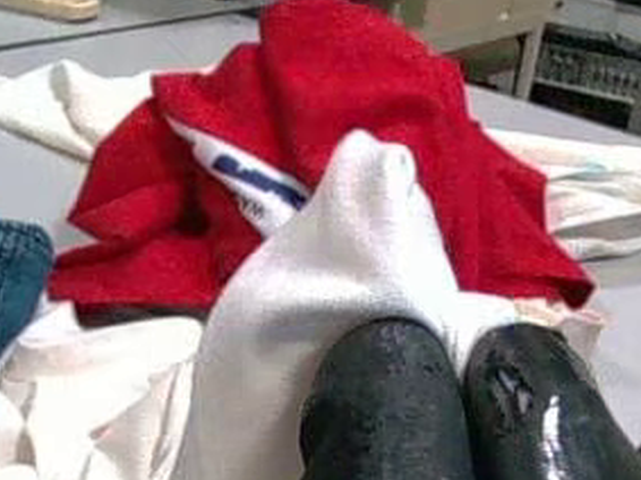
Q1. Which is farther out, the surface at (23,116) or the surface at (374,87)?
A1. The surface at (23,116).

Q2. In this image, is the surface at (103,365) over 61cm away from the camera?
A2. No.

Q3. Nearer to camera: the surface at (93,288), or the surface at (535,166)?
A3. The surface at (93,288).

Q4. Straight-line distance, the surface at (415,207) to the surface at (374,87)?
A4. 42.5cm.

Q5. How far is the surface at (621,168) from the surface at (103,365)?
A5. 40.5cm.

